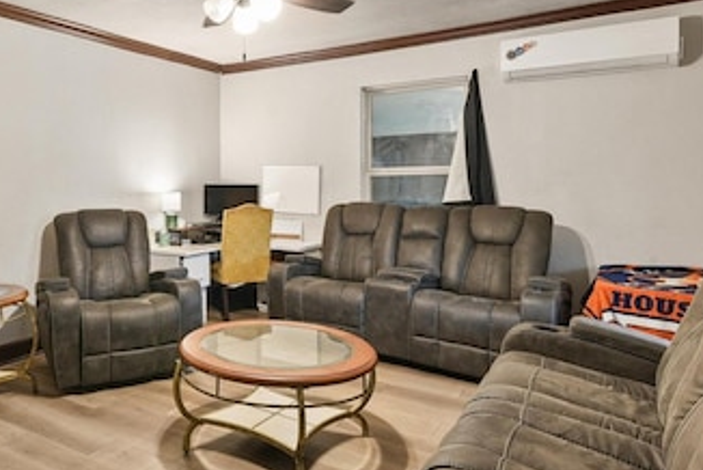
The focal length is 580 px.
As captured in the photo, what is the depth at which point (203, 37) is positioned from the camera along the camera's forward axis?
14.8 ft

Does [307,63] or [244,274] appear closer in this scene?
[244,274]

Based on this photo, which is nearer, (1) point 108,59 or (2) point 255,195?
(1) point 108,59

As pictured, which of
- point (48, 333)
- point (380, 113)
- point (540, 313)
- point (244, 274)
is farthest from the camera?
point (380, 113)

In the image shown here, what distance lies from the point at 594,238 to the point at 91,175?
364cm

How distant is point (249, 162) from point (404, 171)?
4.97ft

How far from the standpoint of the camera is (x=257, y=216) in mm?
4358

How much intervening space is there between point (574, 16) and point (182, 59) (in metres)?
3.11

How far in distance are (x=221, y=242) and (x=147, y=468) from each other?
231 cm

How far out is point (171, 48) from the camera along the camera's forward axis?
4805 millimetres

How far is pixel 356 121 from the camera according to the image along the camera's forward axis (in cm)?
514

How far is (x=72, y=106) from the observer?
3.95 meters

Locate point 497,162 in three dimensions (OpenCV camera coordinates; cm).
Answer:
(103, -57, 472)

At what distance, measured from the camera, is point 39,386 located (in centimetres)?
322

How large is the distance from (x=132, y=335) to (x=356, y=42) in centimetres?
309

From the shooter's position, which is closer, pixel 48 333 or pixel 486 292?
pixel 48 333

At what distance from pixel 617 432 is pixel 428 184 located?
330cm

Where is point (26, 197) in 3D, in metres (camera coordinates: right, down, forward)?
(-2.25, -0.25, 3.65)

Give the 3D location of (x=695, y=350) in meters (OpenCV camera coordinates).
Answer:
(0.94, 0.32, 1.98)

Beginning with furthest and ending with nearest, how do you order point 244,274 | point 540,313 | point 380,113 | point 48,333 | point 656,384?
point 380,113 > point 244,274 > point 540,313 > point 48,333 > point 656,384

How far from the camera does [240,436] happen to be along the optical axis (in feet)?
9.36

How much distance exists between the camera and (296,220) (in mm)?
5423

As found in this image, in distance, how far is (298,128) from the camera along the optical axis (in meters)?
5.37
